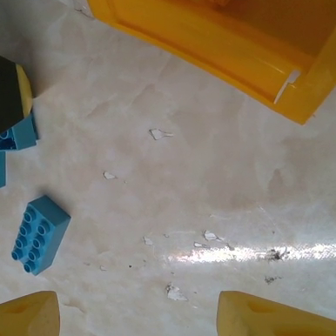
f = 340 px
how far left or right do the fingers have to go to be in line with the orange bin near x=205, y=36
right 30 millimetres
Along the direction of approach, how far does the orange bin near x=205, y=36 lie ahead of the tips?
about 89 millimetres
camera image wise should i go up or down to be aiming at the orange bin near x=205, y=36
up
